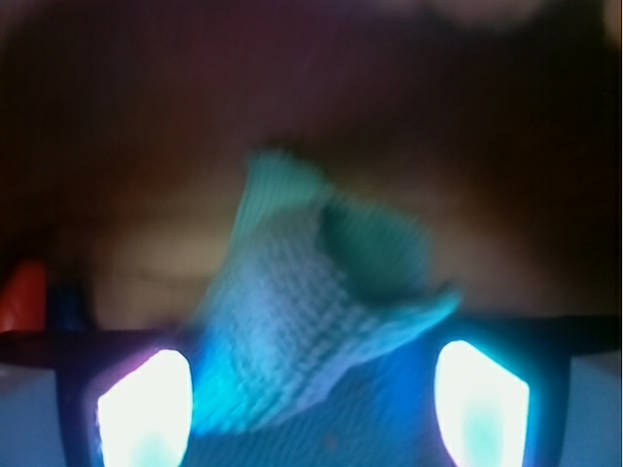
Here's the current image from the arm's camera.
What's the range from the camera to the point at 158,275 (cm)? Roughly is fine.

~11 cm

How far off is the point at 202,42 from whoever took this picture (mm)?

~103 mm

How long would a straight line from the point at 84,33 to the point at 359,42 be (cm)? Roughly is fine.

~10 cm

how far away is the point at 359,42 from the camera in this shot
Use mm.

~99 mm

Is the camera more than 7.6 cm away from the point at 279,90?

yep

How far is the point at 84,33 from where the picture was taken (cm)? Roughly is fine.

~10 cm

